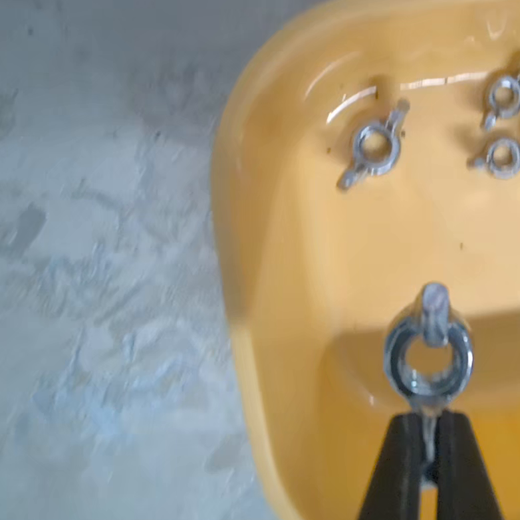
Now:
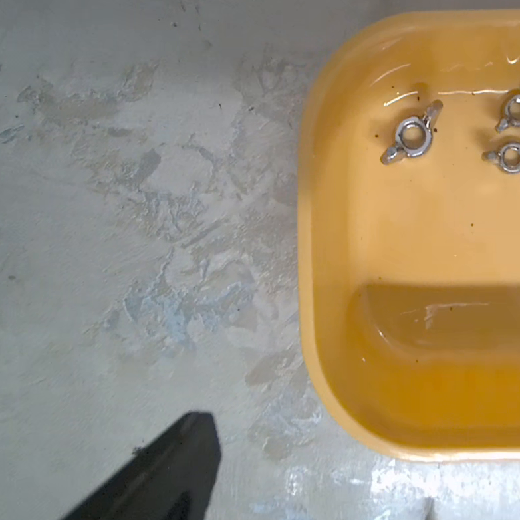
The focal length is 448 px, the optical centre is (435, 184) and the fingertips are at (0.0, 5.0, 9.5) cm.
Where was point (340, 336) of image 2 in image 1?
[311, 407]
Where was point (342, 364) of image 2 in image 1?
[317, 443]
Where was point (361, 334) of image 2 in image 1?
[340, 397]
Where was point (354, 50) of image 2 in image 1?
[281, 53]
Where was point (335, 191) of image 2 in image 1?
[283, 230]
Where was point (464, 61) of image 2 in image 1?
[431, 42]
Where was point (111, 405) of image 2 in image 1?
out of view
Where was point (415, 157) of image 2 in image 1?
[382, 173]
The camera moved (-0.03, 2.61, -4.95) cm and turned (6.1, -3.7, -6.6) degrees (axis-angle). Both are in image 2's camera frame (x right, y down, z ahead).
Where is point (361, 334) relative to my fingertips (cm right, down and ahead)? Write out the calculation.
In image 1: (340, 397)
Lens distortion: small
Corrected for the turn = (340, 397) rotated by (-6.1, 3.7, 6.6) degrees = (338, 444)
Shift in y = 444 - 334 = 110 px
Pixels from centre = 444 - 184 = 260 px
Depth = (focal length · move down - pixels from centre · move ahead) / shift = (448 · 2.61 - 260 · (-4.95)) / 110 = (1169.28 - (-1287)) / 110 = 2456.28 / 110 = 22.3 cm
Right of the camera ≈ -3.7 cm
Down from the camera ≈ 7.1 cm
From the fingertips = (right, down, depth) - fingertips = (-3.7, 7.1, 22.3) - (0.0, 5.0, 9.5) = (-3.7, 2.1, 12.8) cm
Is that point where the fingertips would close? no
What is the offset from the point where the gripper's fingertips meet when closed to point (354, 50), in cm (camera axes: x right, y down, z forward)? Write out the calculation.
In image 1: (281, 53)
Lens distortion: small
Corrected for the turn = (281, 53) rotated by (-6.1, 3.7, 6.6) degrees = (329, 91)
Shift in y = 91 - 50 = 41 px
Pixels from centre = 91 - 184 = -93 px
Depth = (focal length · move down - pixels from centre · move ahead) / shift = (448 · 2.61 - (-93) · (-4.95)) / 41 = (1169.28 - 460.35) / 41 = 708.93 / 41 = 17.3 cm
Right of the camera ≈ -3.1 cm
Down from the camera ≈ -4.8 cm
From the fingertips = (right, down, depth) - fingertips = (-3.1, -4.8, 17.3) - (0.0, 5.0, 9.5) = (-3.1, -9.8, 7.8) cm
Is that point where the fingertips would close? no
